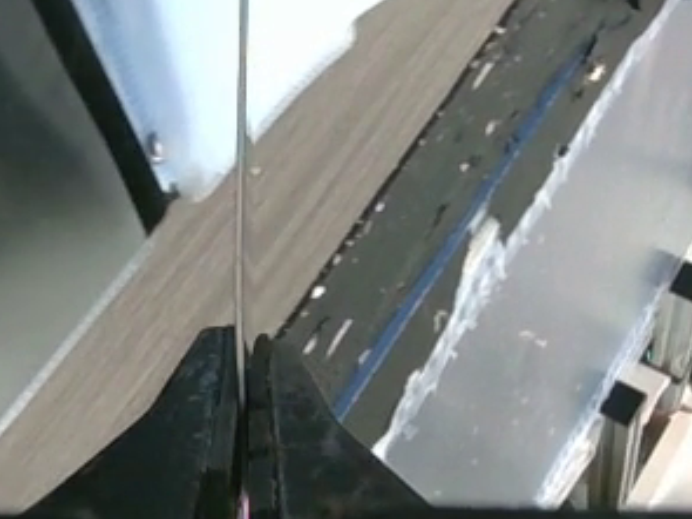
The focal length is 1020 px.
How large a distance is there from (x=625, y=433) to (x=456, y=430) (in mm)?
379

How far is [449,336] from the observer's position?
0.389 m

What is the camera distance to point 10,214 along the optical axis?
0.151m

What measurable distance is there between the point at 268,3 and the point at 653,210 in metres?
0.486

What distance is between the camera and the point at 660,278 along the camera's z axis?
758mm

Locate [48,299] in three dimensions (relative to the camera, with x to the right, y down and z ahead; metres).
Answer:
(-0.050, 0.007, 0.167)

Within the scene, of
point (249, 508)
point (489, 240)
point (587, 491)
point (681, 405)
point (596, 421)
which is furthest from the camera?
point (681, 405)

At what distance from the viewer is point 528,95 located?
0.362 metres

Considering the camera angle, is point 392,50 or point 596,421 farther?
point 596,421

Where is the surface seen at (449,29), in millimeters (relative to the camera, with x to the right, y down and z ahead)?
(28, -64, 283)

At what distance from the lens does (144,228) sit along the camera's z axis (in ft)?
0.596

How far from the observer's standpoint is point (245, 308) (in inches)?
9.93

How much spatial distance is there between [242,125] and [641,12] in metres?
0.270

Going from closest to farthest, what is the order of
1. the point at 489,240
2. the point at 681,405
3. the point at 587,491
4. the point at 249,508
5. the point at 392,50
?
the point at 249,508 → the point at 392,50 → the point at 489,240 → the point at 587,491 → the point at 681,405

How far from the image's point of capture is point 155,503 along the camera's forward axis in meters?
0.081

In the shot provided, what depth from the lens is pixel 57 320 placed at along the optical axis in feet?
0.561

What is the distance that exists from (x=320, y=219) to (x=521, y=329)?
240 mm

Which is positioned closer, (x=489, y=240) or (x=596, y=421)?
(x=489, y=240)

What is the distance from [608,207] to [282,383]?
43.6cm

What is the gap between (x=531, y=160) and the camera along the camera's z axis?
1.250ft

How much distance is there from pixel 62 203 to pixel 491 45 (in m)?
0.187

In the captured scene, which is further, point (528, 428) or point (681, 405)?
point (681, 405)

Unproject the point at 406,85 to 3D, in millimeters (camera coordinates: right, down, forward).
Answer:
(16, -47, 277)
